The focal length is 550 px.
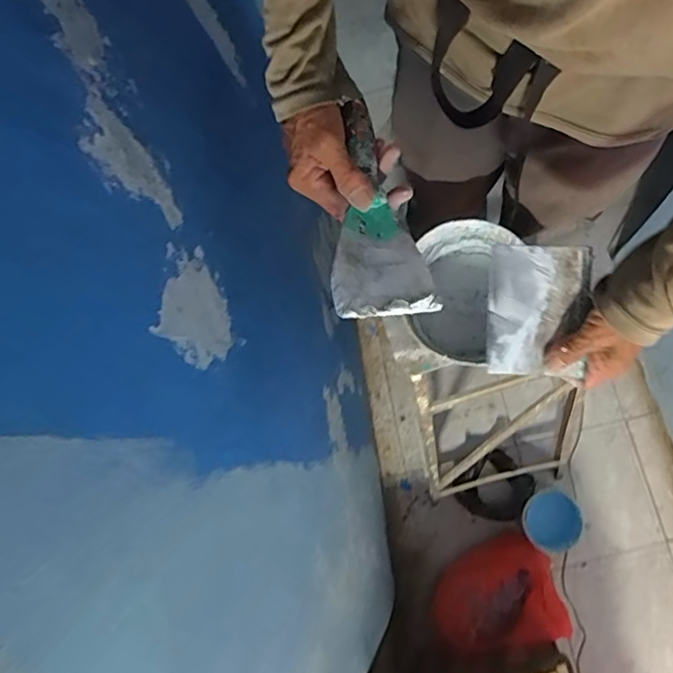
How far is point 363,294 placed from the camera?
42.5 centimetres

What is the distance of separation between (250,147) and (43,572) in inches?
38.11

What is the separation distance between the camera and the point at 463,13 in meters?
0.39

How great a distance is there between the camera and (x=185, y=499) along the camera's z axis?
0.64 meters

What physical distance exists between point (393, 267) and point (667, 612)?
76.17 inches

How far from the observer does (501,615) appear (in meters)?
1.67

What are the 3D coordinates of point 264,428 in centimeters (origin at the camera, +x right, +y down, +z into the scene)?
(-10.5, 13.9, 95.7)

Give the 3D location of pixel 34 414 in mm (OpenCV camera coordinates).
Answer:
(-245, 57, 525)

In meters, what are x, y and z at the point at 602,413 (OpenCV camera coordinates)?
(0.969, 0.269, 1.894)

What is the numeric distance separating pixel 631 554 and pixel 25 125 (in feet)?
6.81

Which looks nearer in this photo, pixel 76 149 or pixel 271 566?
pixel 76 149

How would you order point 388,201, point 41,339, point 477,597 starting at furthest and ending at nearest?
point 477,597 → point 41,339 → point 388,201

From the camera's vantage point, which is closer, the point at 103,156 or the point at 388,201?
the point at 388,201

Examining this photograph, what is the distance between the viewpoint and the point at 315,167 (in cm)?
43.8

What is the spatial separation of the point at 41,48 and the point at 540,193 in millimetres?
543

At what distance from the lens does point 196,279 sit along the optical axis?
76.1 cm

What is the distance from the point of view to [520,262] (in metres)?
0.47

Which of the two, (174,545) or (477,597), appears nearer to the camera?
(174,545)

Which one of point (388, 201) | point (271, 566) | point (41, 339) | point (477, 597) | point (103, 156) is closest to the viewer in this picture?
point (388, 201)

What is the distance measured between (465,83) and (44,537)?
1.653 ft

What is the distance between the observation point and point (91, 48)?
1.924ft

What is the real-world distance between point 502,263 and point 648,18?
0.25 m

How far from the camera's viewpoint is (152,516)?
1.876 ft
